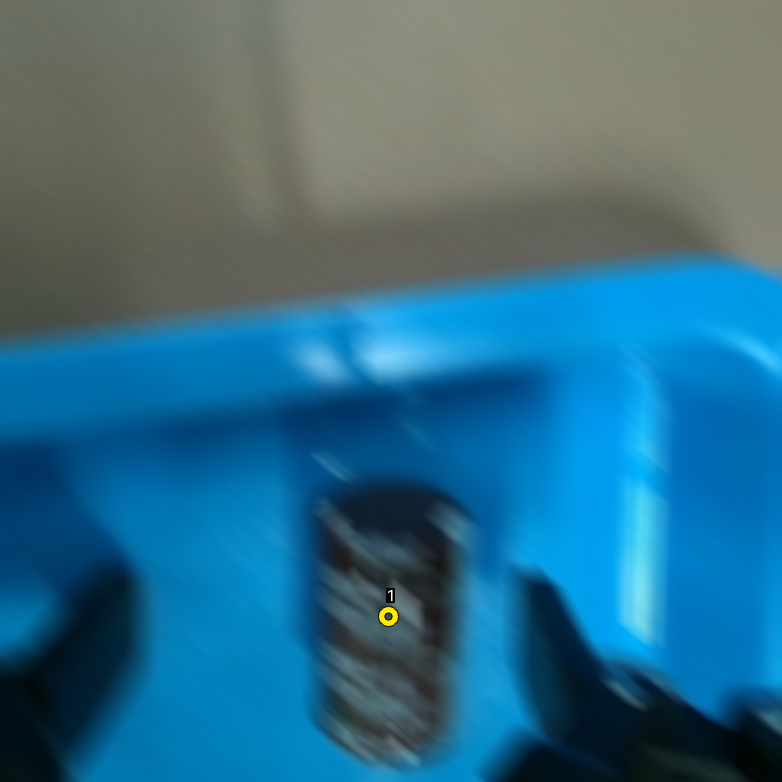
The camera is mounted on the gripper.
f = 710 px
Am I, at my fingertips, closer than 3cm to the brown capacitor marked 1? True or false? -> False.
